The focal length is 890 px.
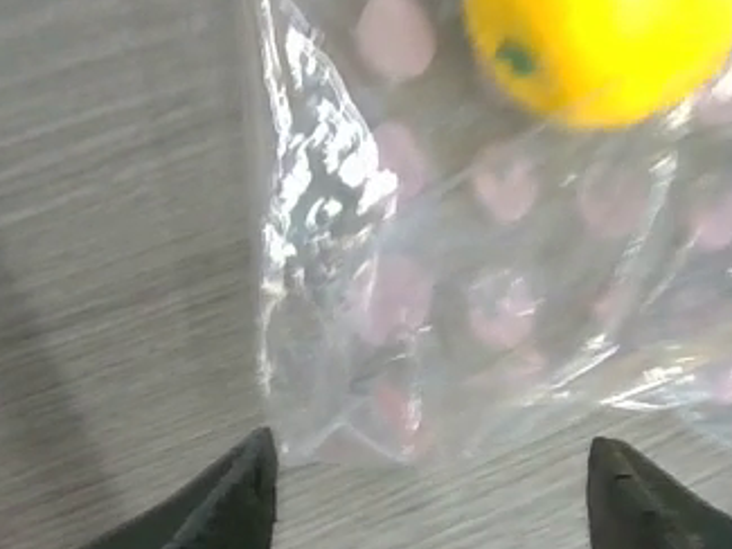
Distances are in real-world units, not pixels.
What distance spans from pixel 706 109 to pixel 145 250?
0.19 meters

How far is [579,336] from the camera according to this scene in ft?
0.94

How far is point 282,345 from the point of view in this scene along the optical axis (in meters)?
0.27

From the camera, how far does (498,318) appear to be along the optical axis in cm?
28.4

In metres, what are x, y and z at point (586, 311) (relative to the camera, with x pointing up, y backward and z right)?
(-0.012, -0.289, 0.073)

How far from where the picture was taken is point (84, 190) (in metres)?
0.27

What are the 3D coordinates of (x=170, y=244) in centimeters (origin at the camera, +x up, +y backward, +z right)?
(0.8, -27.1, -5.7)

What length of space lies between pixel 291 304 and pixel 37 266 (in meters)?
0.07

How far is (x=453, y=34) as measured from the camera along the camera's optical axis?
0.942 ft

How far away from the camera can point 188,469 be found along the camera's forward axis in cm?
26.7

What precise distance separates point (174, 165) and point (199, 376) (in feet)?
0.21

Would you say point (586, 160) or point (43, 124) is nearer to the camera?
point (43, 124)

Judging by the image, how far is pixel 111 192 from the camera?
10.59 inches

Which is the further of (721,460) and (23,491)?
(721,460)

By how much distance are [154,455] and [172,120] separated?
0.10 m

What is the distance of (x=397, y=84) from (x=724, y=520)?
207 millimetres

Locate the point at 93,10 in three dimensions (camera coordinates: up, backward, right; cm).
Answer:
(7.6, -27.1, -7.8)

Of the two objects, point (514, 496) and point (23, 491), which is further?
point (514, 496)

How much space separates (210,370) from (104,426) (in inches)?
1.34

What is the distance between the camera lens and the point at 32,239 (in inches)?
10.43

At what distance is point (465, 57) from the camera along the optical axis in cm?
28.7
